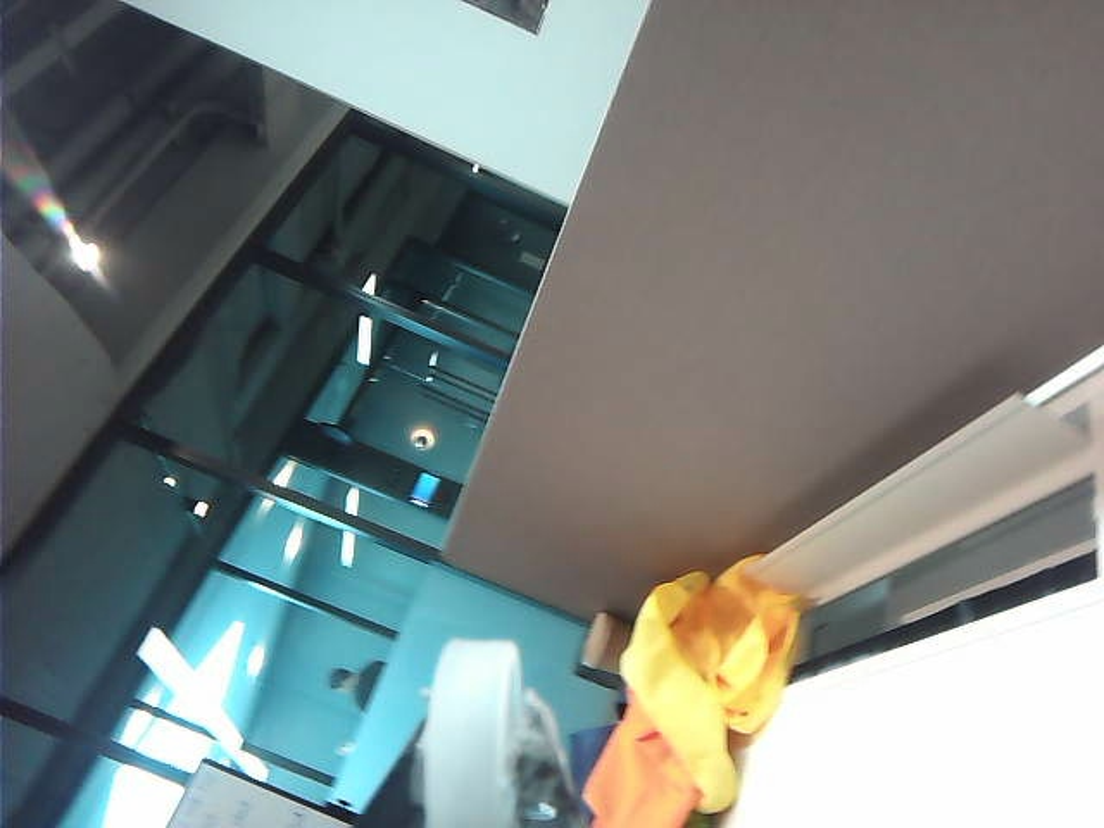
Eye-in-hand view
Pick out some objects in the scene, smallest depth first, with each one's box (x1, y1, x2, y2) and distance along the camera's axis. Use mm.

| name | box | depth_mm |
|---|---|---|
| orange cloth | [585, 699, 700, 828] | 769 |
| yellow cloth | [621, 555, 799, 812] | 773 |

